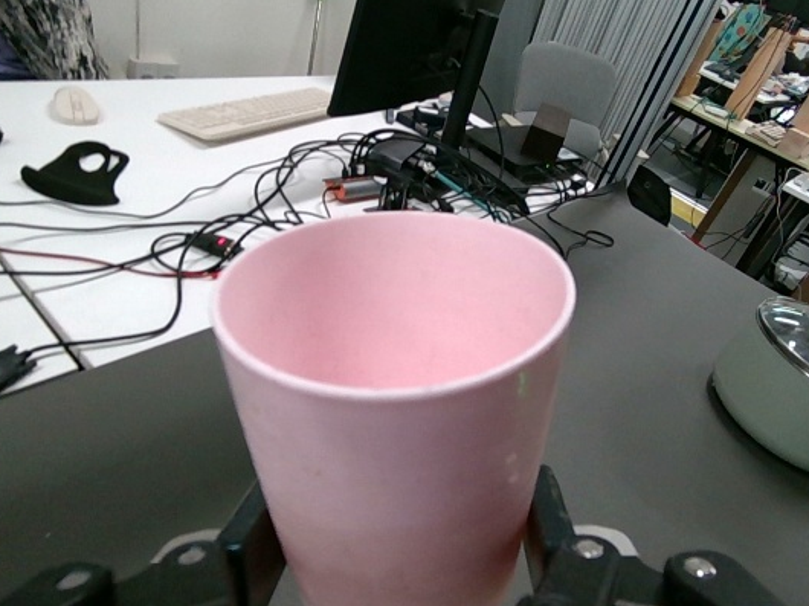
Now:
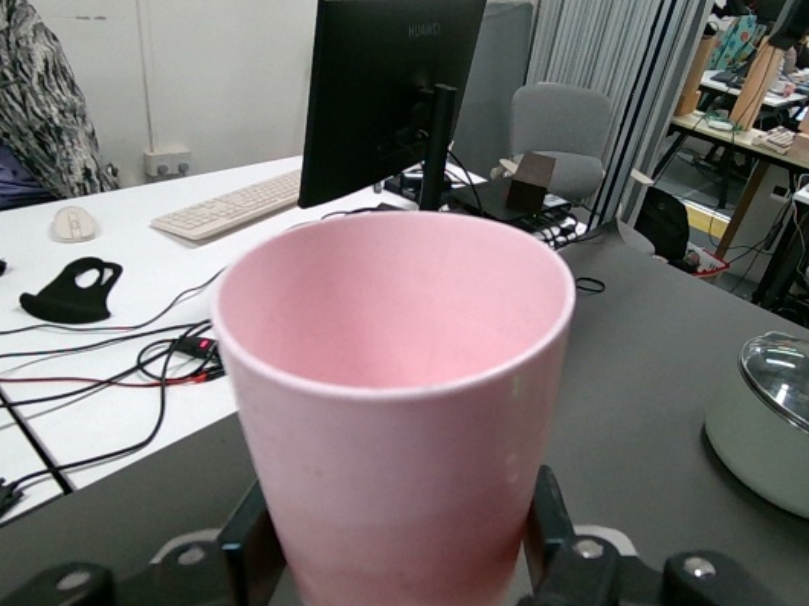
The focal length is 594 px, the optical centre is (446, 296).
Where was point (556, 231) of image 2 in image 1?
[568, 183]
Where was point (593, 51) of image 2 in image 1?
[604, 17]
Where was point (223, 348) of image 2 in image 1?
on the gripper
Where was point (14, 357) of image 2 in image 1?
[16, 228]
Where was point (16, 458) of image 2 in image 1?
[25, 328]
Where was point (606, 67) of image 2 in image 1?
[616, 36]
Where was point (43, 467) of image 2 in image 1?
[55, 341]
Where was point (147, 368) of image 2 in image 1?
[161, 258]
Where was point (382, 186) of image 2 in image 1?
[394, 118]
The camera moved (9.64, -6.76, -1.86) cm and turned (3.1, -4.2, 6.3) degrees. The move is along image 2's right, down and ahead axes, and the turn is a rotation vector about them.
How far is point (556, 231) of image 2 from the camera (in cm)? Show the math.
Match in image 1: (568, 183)
Lens distortion: small
With the camera's turn undone = (568, 183) rotated by (-3.1, 4.2, -6.3) degrees = (601, 199)
Shift in x = 601 - 556 = 45 px
Pixels from centre = 601 - 446 = 155 px
Depth = (focal length * move right - pixels from centre * move ahead) / shift = (594 * 9.64 - 155 * (-1.86)) / 45 = (5726.16 - (-288.3)) / 45 = 6014.46 / 45 = 133.7 cm
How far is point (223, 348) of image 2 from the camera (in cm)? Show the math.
Match in image 1: it moves with the camera, so can't triangulate
Estimated depth ~ 9.9 cm
